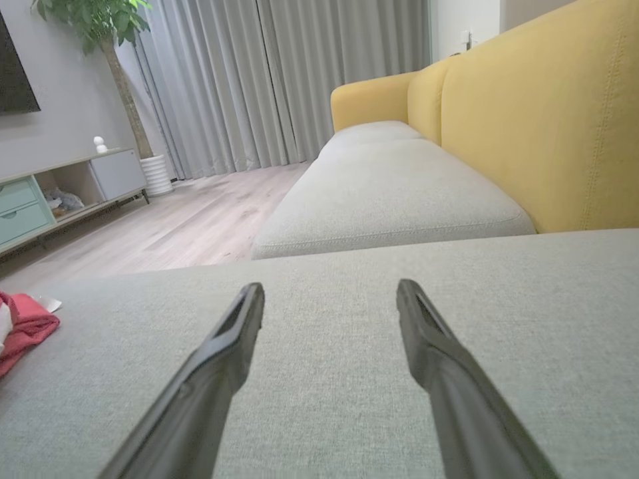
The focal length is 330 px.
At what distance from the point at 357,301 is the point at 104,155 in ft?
9.437

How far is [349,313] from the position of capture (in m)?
0.302

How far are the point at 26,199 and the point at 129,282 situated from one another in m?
2.076

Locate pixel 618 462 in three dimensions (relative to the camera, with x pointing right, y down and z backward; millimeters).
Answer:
(155, 115, -151)

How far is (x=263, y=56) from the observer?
3431 mm

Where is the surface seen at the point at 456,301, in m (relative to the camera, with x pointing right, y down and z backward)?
(0.125, 0.057, -0.293)

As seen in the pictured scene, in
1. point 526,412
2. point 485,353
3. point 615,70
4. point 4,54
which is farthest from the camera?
point 4,54

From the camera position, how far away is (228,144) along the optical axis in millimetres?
3805

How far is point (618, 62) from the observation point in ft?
1.442

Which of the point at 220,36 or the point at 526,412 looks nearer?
the point at 526,412

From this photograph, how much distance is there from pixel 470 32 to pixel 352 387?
7.702 feet

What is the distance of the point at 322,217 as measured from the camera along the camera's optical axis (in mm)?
683

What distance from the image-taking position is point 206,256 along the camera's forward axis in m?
1.583

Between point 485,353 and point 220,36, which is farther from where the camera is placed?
point 220,36

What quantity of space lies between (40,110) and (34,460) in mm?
3008

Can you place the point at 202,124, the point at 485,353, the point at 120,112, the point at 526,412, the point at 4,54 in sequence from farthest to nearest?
the point at 202,124, the point at 120,112, the point at 4,54, the point at 485,353, the point at 526,412

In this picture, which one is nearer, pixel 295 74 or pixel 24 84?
pixel 24 84

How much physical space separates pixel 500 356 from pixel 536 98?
591 millimetres

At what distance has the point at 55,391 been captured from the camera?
0.903ft

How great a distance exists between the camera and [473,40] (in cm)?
192.7

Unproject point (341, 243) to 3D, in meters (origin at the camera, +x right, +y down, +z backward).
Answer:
(0.043, 0.009, -0.629)

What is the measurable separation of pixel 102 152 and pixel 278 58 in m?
1.872

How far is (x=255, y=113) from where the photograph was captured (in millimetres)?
3646
